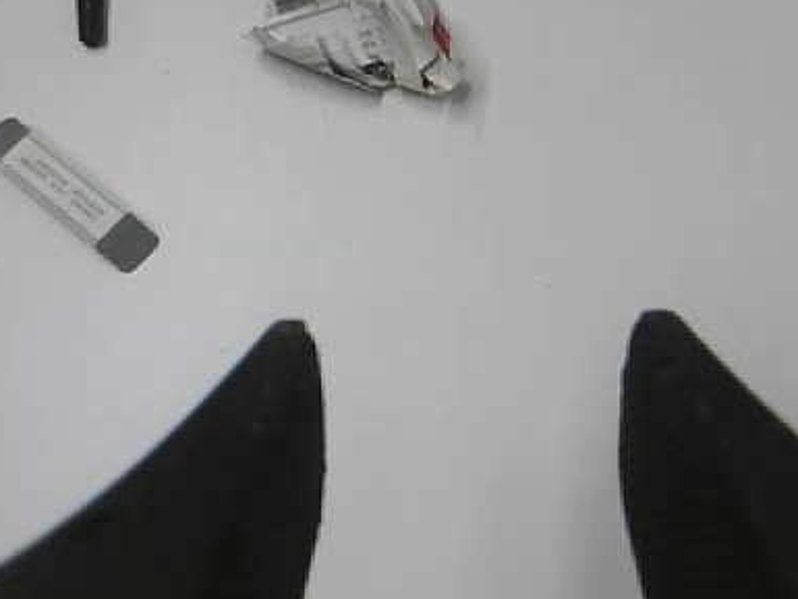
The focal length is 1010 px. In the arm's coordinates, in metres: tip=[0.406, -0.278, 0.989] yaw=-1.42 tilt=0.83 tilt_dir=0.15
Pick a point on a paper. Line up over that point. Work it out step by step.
Paper: at (376, 36)
Going straight down, the gripper lands at: (466, 532)
Gap right in the picture ≈ -0.028 m
Gap up in the picture ≈ 0.152 m
Picture right, in the arm's axes = (cos(yaw), sin(yaw)) = (cos(-1.42), sin(-1.42)) = (0.150, -0.989)
Picture up, in the arm's axes = (-sin(yaw), cos(yaw)) = (0.989, 0.150)
Move = gap right * picture right + gap up * picture up = -0.028 * (0.150, -0.989) + 0.152 * (0.989, 0.150) = (0.146, 0.050) m
Goal = tip + move = (0.406, -0.278) + (0.146, 0.050) = (0.552, -0.228) m
Distance to move = sqrt(0.146^2 + 0.050^2) = 0.154 m
Lined up before the move (within 0.02 m)? 0.154 >= 0.02, so no
